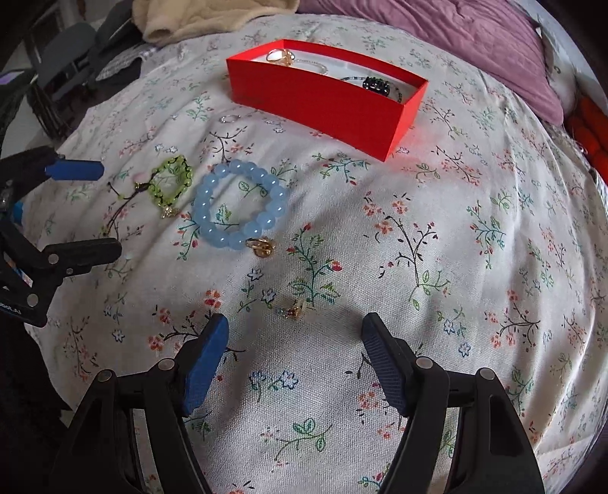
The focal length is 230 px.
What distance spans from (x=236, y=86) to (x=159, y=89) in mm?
184

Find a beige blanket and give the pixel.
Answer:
(213, 19)

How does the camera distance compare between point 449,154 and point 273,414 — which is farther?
point 449,154

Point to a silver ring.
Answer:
(228, 118)

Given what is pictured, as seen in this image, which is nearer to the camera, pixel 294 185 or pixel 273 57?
pixel 294 185

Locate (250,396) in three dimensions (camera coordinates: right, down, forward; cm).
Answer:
(-2.3, 6.9, 9.9)

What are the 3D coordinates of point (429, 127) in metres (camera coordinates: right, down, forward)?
(0.143, -0.141, 0.195)

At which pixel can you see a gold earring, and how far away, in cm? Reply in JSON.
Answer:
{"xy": [262, 246], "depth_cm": 14.5}

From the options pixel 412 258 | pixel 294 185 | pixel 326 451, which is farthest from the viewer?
pixel 294 185

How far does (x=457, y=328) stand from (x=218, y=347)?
0.439ft

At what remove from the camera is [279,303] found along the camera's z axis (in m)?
0.126

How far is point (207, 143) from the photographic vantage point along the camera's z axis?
0.182 metres

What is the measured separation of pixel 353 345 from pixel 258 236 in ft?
0.286

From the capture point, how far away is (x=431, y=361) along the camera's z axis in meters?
0.070

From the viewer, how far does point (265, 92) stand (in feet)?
0.599

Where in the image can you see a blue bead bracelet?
[239, 205]

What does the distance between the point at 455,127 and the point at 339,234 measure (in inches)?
8.63

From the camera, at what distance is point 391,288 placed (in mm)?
127

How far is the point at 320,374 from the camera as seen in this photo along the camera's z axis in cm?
10.5

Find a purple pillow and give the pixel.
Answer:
(456, 41)

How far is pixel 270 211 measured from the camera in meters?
0.155

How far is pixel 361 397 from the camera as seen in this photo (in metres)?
0.099

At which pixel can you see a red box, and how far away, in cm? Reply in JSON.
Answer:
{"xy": [323, 102], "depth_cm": 15.9}
